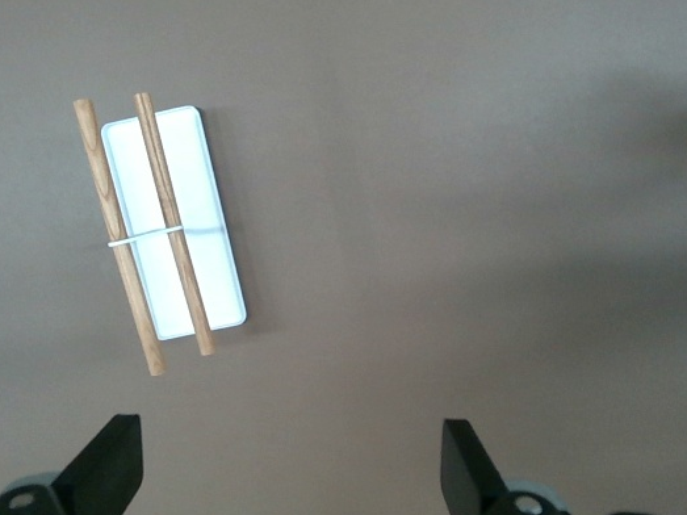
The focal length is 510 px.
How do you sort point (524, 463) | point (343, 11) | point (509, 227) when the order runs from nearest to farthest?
point (343, 11)
point (509, 227)
point (524, 463)

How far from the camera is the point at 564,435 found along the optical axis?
60.4cm

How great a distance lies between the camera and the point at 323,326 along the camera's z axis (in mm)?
572

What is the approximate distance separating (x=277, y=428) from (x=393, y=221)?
0.895ft

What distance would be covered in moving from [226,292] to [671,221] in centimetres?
50.0

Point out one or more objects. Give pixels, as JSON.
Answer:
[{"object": "rack", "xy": [164, 230]}]

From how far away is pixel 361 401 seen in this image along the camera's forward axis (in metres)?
0.587

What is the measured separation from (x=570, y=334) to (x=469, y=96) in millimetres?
290

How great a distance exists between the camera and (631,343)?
0.592 metres

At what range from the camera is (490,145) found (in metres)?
0.553

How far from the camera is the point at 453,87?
21.35 inches

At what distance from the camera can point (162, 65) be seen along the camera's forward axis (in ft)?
1.719

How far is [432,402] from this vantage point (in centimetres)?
59.1

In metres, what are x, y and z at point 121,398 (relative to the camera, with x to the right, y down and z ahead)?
(-0.255, 0.162, 0.574)

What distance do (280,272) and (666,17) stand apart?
1.608 feet

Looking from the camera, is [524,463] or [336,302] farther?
[524,463]

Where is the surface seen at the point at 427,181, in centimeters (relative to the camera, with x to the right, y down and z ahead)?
(9.1, -8.2, 55.5)

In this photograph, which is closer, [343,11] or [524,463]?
[343,11]
